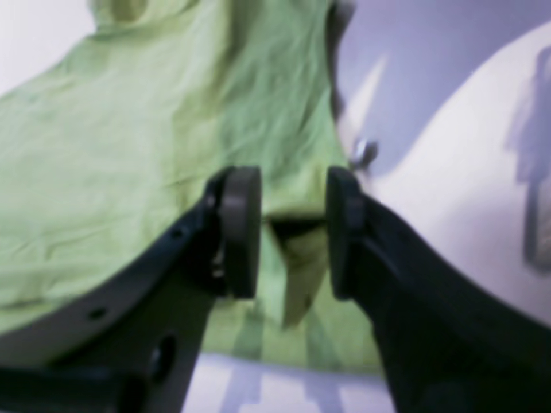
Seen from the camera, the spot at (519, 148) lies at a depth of 17.9 centimetres.
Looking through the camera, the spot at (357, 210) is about 8.3 centimetres away.
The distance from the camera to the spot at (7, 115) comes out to 34.0 centimetres.
